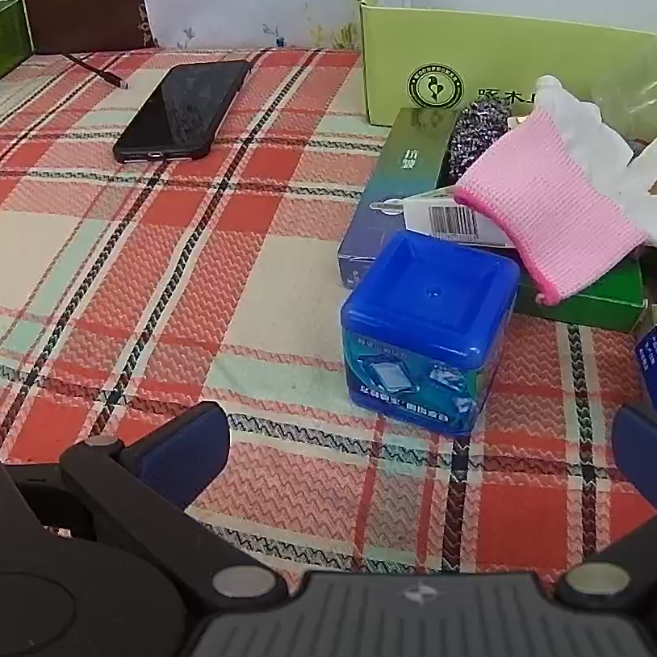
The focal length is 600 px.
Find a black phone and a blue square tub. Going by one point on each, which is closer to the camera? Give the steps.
Black phone: pixel (182, 110), depth: about 40.9 cm
Blue square tub: pixel (428, 328), depth: about 20.3 cm
Comparison: 20.3 < 40.9
Closer: blue square tub
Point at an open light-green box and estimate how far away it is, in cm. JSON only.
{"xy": [558, 38], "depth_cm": 33.8}
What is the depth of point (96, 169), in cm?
36.5
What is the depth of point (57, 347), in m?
0.255
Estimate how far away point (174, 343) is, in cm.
26.4
